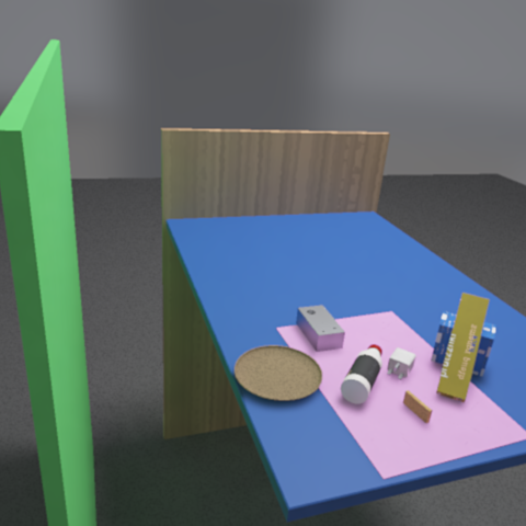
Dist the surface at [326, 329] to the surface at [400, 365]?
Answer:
16.2 centimeters.
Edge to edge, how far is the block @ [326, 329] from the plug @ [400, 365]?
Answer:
10.1 centimeters.
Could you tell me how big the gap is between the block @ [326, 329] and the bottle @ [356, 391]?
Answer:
5.4 centimeters.
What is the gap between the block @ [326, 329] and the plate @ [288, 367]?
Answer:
3.5 centimeters.
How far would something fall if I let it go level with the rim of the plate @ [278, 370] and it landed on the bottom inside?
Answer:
1.0 centimeters.
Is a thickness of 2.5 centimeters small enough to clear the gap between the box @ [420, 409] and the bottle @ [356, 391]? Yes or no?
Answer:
Yes.
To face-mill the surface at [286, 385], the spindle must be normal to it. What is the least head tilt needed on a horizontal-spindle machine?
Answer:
90°.
